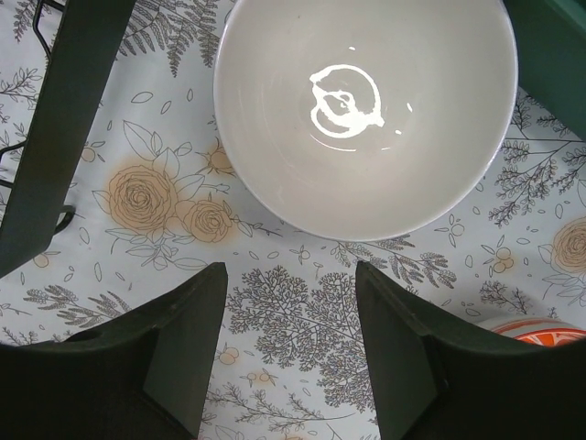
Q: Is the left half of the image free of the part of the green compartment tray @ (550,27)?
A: Yes
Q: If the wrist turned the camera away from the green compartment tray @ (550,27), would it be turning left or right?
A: Left
